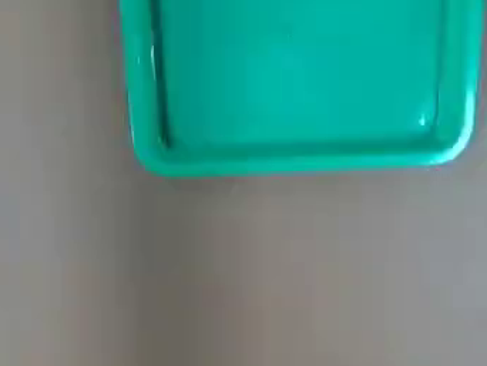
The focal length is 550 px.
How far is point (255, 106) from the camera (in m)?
0.561
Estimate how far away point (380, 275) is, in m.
0.603
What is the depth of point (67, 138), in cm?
58.2
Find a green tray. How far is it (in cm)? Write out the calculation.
Pixel: (302, 13)
Opposite edges: (123, 31), (481, 14)
Size in the image = √((481 − 123)² + (31 − 14)²) = 358 px
Actual size ≈ 33.3 cm
Depth = focal length × actual size / size in the image = 550 × 33.3 / 358 = 51.2 cm
